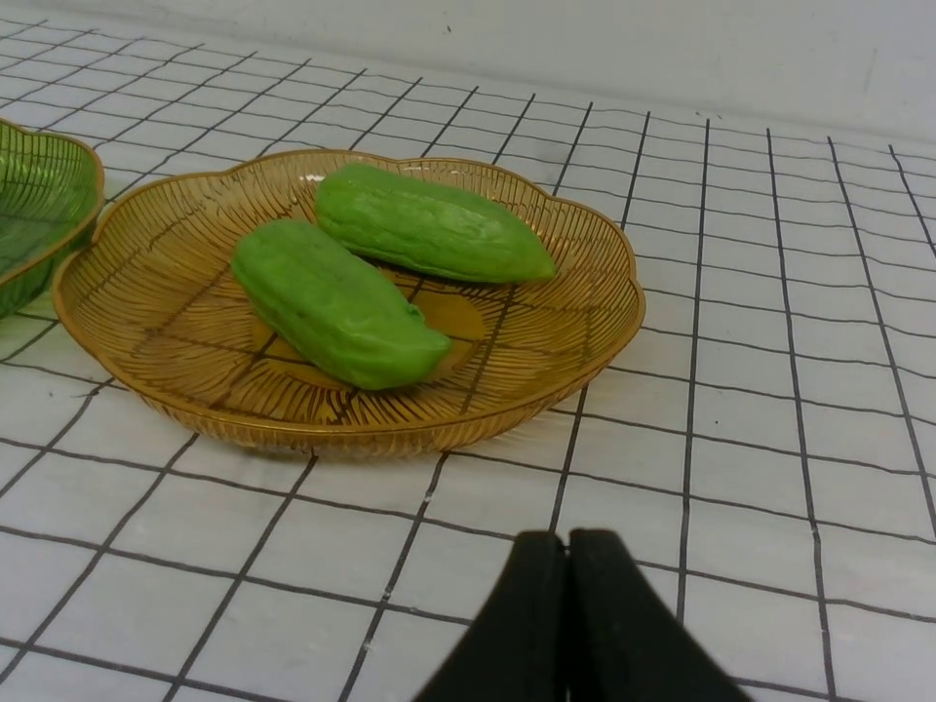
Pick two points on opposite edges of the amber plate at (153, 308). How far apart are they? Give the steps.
Actual size: about 24.0 cm
Opposite edges: (53, 282), (641, 322)
Size in pixels = sqrt((641 - 53)^2 + (322 - 282)^2) = 589 px
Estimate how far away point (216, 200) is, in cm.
46.2
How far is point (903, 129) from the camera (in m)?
0.734
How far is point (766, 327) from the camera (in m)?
0.468
